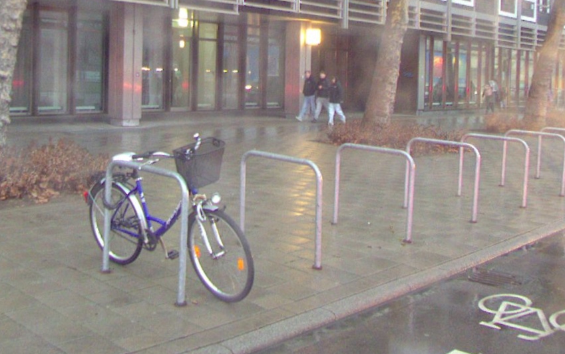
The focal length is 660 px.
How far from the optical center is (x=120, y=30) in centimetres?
1625

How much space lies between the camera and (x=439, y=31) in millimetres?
28555

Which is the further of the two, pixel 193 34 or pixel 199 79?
pixel 199 79

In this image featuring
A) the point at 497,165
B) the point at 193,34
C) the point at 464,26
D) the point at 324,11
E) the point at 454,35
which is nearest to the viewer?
the point at 497,165

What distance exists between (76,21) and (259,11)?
5.53 metres

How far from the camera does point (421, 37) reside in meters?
27.6

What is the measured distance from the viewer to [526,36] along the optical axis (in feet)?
108

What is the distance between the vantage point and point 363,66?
29258 millimetres

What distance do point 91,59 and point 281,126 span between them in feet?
26.6

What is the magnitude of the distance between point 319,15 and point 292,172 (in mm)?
12451

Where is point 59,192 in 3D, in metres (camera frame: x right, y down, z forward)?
(-2.63, 0.19, 7.60)

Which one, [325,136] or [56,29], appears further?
[56,29]

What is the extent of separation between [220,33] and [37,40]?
664 cm

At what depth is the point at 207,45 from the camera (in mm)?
23209

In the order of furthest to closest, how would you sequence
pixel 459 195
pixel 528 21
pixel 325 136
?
pixel 528 21, pixel 325 136, pixel 459 195

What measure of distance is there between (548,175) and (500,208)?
12.5 ft

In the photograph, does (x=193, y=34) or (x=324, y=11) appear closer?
(x=324, y=11)

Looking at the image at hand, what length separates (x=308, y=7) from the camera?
1997 centimetres

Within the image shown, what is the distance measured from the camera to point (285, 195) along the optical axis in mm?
8401

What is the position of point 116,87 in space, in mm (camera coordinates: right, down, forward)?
(-4255, -2159, 16447)

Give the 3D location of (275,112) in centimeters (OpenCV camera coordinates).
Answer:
(-27, -222, 2378)

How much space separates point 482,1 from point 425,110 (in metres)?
7.05

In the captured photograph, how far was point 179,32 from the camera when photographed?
24.0 m
